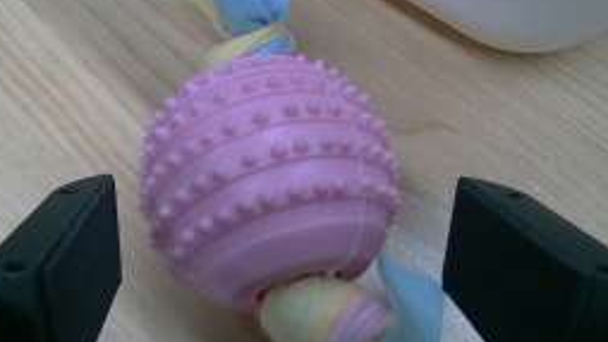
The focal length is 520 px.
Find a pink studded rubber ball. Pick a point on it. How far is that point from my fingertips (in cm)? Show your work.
Where the fingertips would meet: at (282, 223), depth ≈ 11.2 cm
Pink studded rubber ball: at (271, 168), depth ≈ 7.8 cm
Forward = object depth − fingertip depth = 7.8 − 11.2 = -3.4 cm
Right of the fingertips ≈ -0.4 cm
Down from the fingertips ≈ -1.0 cm
Distance = √(forward² + right² + down²) = √((-3.4)² + (-0.4)² + (-1.0)²) = 3.6 cm
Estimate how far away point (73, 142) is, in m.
0.16
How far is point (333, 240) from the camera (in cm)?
7.7
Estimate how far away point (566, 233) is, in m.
0.08
